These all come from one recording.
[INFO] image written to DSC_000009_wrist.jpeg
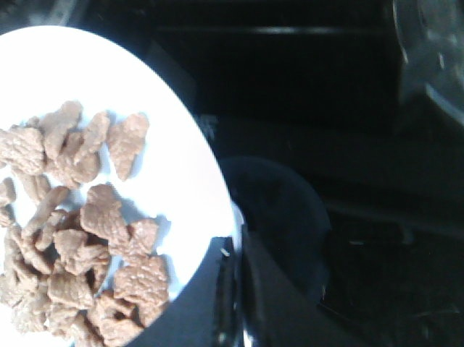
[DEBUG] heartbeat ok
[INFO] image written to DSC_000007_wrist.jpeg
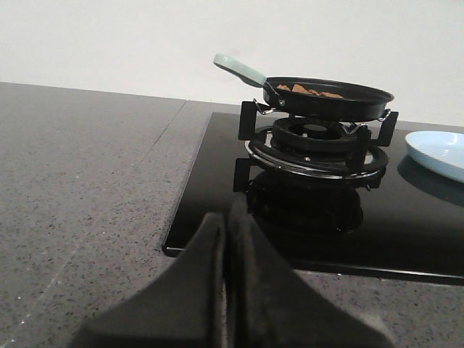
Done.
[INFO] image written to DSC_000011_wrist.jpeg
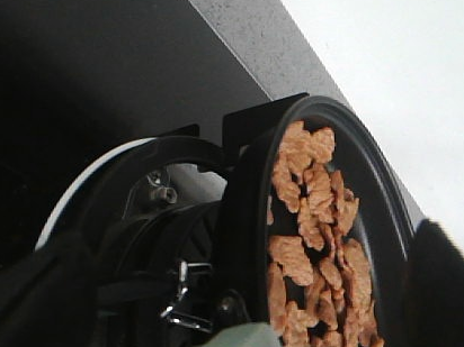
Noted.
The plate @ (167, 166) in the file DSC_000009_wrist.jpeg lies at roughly 132 millimeters from the camera.
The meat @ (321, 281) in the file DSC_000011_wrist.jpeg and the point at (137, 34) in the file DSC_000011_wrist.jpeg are 149 millimeters apart.
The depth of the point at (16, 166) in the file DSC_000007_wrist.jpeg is 372 millimeters.
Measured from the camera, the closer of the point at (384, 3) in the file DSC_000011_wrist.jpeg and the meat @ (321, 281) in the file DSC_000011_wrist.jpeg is the meat @ (321, 281) in the file DSC_000011_wrist.jpeg.
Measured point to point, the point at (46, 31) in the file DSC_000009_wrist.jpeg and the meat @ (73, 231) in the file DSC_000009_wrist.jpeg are 77 millimeters apart.
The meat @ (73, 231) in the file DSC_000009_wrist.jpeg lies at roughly 143 millimeters from the camera.
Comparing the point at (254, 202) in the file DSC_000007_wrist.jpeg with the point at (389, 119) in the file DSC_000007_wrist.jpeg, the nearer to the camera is the point at (254, 202) in the file DSC_000007_wrist.jpeg.
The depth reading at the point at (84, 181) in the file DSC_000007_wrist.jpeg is 353 millimeters.
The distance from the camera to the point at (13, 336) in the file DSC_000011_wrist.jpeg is 79 millimeters.
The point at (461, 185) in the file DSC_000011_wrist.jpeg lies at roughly 598 millimeters from the camera.
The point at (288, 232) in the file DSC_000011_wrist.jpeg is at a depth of 218 millimeters.
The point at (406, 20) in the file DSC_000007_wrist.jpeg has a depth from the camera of 667 millimeters.
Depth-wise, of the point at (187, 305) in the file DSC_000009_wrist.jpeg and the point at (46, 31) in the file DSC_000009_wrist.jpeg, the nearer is the point at (187, 305) in the file DSC_000009_wrist.jpeg.
